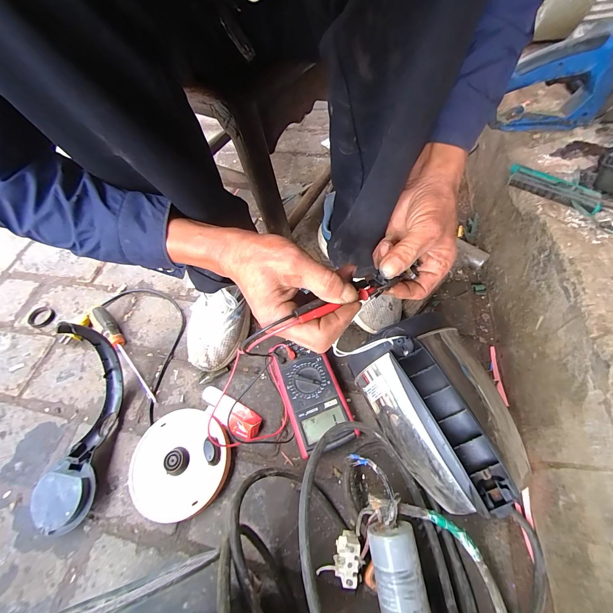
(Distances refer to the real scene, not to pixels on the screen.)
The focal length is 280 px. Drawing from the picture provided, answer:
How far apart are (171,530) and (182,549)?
2.9 centimetres

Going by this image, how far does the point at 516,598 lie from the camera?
32.9cm

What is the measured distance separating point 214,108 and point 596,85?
59.9 centimetres

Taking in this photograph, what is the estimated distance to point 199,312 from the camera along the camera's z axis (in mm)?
487

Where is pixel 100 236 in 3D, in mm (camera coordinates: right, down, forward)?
(-183, -62, 249)

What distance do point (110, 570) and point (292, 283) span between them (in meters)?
0.480

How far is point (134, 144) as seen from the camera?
0.667ft

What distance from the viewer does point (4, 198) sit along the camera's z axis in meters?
0.231

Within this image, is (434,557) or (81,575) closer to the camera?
(434,557)

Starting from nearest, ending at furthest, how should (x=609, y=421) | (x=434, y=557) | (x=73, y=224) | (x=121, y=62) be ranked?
(x=121, y=62) → (x=73, y=224) → (x=609, y=421) → (x=434, y=557)

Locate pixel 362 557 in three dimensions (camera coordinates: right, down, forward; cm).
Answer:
(6.5, 28.8, 32.2)

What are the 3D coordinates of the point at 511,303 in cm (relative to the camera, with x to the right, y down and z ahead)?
(33.4, -0.5, 45.7)

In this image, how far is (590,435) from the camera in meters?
0.299

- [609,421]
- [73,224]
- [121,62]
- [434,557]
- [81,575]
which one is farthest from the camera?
[81,575]

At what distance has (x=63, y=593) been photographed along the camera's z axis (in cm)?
37.9

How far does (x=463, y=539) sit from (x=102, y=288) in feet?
2.483

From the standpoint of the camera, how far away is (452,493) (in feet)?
0.958

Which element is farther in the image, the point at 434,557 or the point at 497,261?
the point at 497,261

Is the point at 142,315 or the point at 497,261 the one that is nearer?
the point at 497,261

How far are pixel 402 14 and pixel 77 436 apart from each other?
66.4cm

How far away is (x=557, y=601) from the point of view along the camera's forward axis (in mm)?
320

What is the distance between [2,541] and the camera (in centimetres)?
42.3

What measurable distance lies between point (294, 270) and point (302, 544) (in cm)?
24.3
